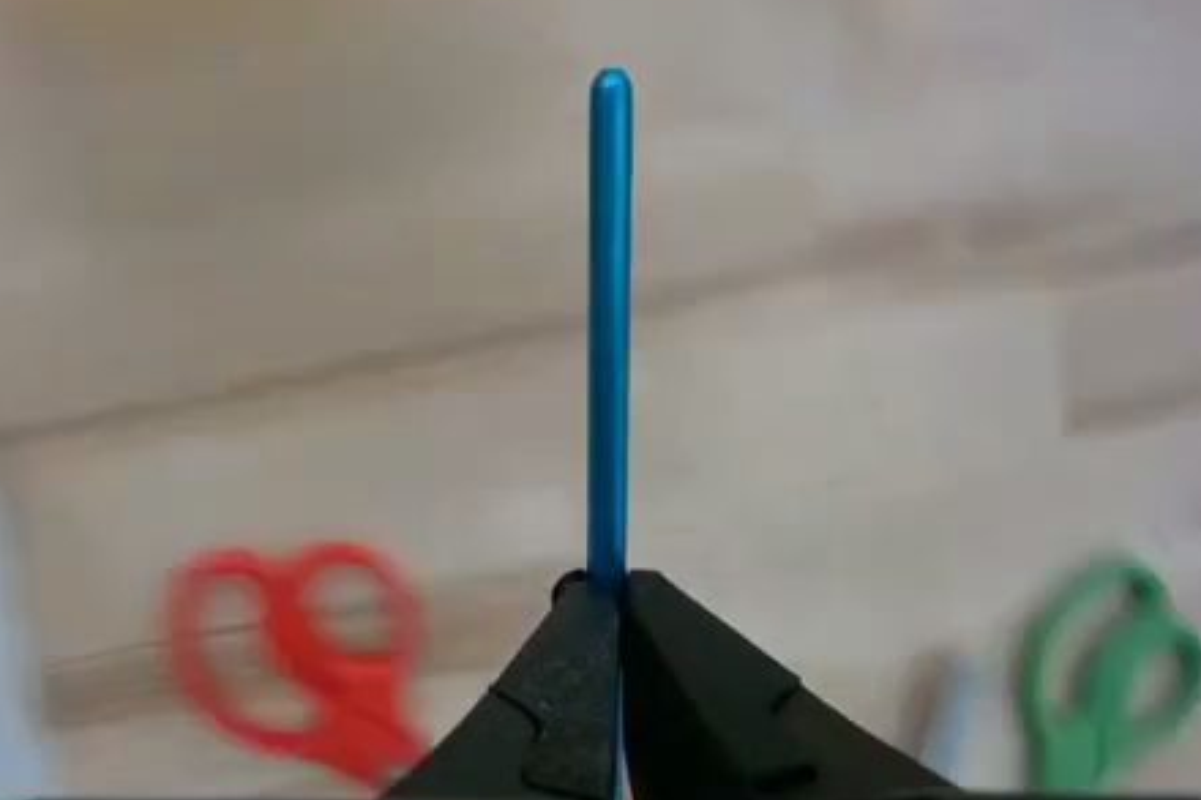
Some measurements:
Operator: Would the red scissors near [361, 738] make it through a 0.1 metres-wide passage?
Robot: yes
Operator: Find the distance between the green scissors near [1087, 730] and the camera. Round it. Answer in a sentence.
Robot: Seen from the camera, the green scissors near [1087, 730] lies at a depth of 0.25 metres.
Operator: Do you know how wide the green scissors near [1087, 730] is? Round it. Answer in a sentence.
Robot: Measured across, the green scissors near [1087, 730] comes to 0.05 metres.
